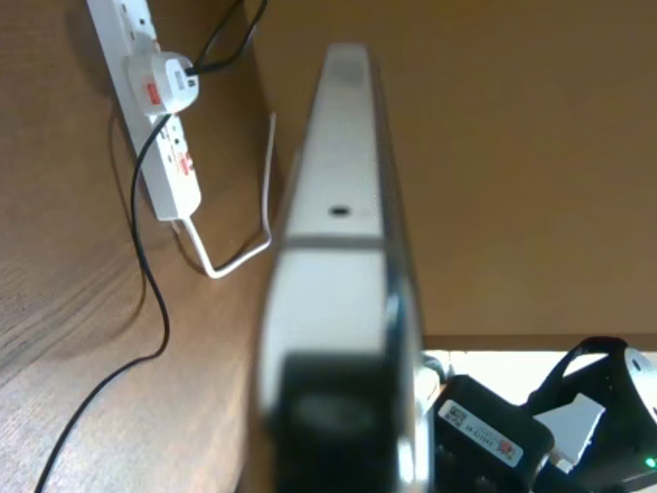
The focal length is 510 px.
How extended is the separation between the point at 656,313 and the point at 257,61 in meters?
0.779

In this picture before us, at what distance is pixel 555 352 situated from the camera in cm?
87.0

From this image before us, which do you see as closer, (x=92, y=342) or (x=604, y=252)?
(x=92, y=342)

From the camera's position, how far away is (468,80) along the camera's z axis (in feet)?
2.444

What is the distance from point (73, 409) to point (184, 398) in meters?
0.154

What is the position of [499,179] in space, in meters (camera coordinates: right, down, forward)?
(0.273, -0.106, 0.791)

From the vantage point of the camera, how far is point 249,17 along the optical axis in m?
0.799

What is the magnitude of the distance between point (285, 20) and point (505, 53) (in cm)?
33.7

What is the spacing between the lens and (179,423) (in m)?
0.502

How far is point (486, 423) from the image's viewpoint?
18.6 cm

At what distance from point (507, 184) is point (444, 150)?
11.3cm

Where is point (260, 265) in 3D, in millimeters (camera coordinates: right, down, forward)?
(-99, 27, 748)

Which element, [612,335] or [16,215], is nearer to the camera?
[16,215]

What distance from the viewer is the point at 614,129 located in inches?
28.37

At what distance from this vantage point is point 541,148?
2.479 ft

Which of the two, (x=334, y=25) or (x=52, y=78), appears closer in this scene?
(x=52, y=78)

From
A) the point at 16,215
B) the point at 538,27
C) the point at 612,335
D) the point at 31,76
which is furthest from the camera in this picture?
the point at 612,335

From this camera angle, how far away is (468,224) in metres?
0.834

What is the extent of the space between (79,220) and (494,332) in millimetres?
726

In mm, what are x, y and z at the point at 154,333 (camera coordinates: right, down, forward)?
(-161, 81, 476)

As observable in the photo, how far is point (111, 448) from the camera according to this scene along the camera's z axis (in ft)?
1.322

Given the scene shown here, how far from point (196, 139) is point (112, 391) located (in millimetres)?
303

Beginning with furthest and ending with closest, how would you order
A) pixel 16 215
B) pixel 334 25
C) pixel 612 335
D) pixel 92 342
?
pixel 612 335
pixel 334 25
pixel 92 342
pixel 16 215
